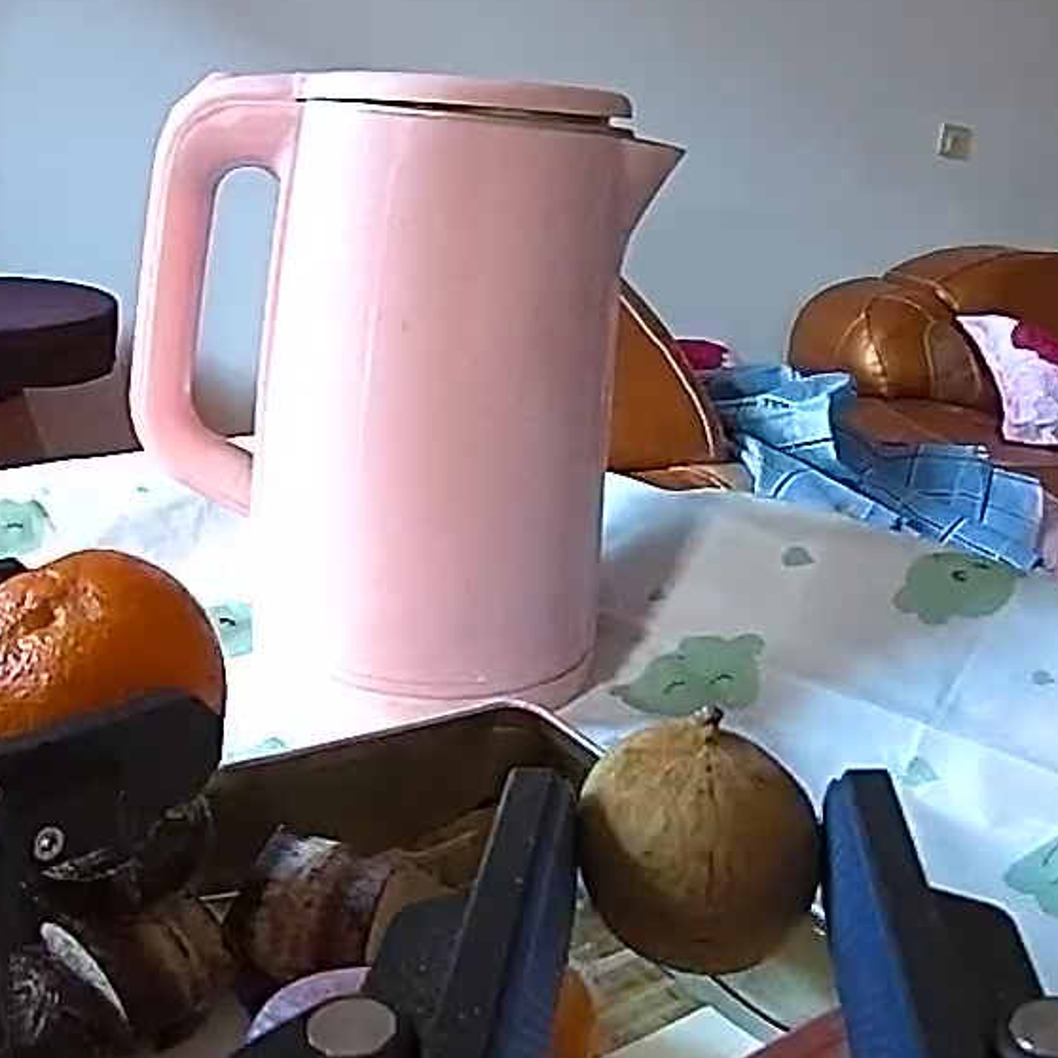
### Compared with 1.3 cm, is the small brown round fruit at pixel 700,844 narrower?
No

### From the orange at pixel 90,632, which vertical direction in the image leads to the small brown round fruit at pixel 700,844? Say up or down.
Down

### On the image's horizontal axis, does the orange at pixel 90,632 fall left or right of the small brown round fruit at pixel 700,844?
Left

